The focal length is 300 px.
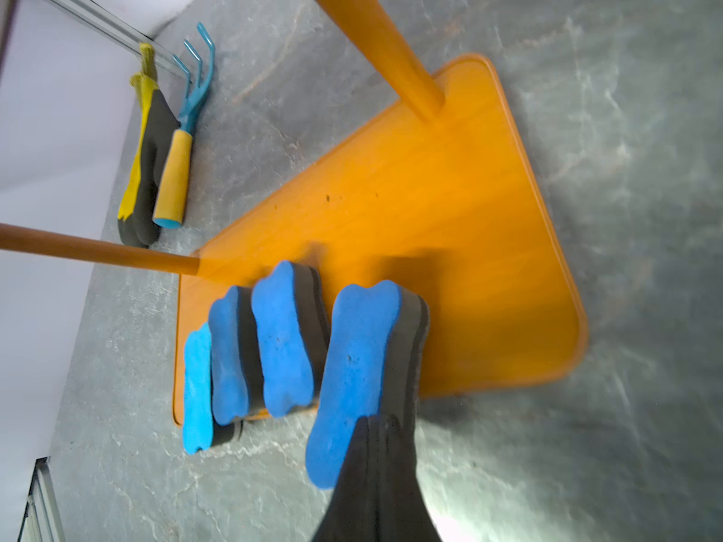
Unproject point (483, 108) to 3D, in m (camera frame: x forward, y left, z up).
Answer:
(0.134, -0.055, 0.069)

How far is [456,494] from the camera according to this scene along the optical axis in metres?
0.122

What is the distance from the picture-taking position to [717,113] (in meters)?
0.090

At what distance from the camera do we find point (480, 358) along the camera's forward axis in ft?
0.395

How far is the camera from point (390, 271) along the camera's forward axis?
150 mm

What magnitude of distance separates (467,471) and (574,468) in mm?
38

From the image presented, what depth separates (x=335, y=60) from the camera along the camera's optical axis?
21.3cm

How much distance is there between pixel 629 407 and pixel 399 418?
0.072 meters

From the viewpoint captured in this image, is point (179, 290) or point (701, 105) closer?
point (701, 105)

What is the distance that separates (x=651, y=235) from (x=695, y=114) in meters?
0.039

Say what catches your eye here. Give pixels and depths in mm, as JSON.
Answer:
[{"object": "blue hand rake", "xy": [181, 141], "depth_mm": 339}, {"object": "yellow-black glove", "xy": [143, 154], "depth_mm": 357}]

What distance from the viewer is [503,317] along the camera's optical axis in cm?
11.7

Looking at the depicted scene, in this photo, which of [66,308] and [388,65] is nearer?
[388,65]

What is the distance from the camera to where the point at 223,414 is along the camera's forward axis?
0.176 metres

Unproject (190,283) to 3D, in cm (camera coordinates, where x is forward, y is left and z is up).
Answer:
(27.8, 15.2, -1.0)

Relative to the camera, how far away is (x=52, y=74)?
1.673 ft

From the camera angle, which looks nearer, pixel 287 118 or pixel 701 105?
pixel 701 105

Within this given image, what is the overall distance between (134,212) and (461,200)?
38.4 centimetres
